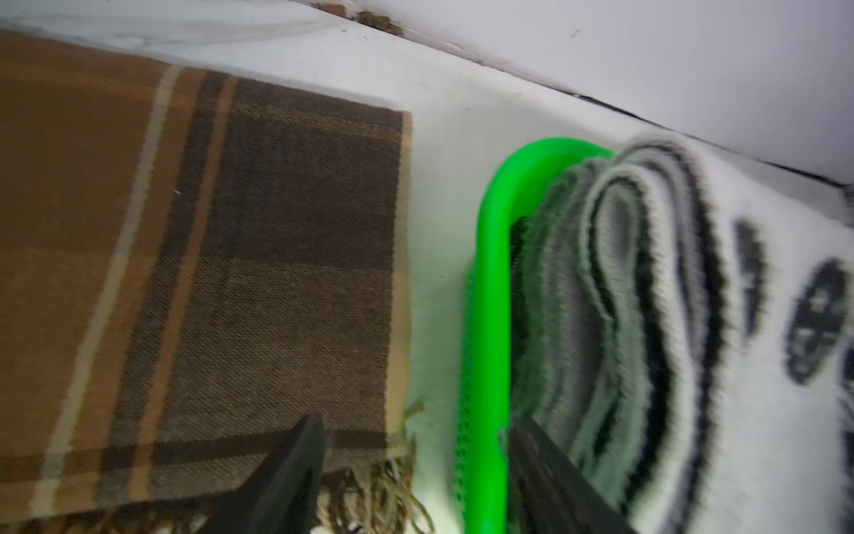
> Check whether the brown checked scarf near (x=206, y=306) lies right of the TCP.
No
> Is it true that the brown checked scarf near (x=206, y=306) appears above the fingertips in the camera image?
Yes.
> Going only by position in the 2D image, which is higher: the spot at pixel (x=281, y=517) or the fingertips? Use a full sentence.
The fingertips are higher in the 2D image.
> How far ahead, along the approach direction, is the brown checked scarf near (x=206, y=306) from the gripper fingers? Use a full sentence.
The along-axis distance from the fingertips to the brown checked scarf near (x=206, y=306) works out to 0.064 metres.
